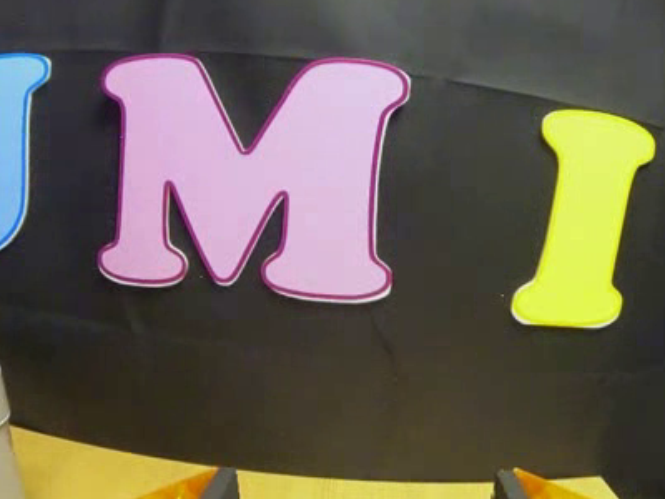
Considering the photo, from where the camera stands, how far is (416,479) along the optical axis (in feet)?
2.16

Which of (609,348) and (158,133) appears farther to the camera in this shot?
(609,348)

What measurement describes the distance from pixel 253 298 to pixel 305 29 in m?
0.34

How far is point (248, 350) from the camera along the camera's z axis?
1.953 ft

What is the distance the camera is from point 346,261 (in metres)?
0.56

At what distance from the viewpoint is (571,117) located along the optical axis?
0.54 metres

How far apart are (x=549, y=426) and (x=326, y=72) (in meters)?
0.57

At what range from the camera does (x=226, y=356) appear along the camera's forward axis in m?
0.60

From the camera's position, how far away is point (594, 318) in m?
0.59

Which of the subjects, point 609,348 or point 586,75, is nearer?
point 586,75

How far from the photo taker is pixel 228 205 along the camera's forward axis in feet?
1.78

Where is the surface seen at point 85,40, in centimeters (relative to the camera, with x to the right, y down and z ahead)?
(-28.1, -27.0, 51.4)

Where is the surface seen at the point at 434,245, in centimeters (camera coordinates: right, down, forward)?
(10.9, -0.5, 56.2)

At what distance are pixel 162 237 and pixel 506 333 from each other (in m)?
0.41

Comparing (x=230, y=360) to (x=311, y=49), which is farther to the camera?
(x=230, y=360)

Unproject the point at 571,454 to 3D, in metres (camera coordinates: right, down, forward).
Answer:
(0.337, 0.328, 0.645)

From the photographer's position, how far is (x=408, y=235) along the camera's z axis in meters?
0.56

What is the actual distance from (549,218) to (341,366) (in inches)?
12.03

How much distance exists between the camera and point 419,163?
0.54 metres

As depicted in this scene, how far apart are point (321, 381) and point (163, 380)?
0.20m

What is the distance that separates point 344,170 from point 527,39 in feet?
0.90
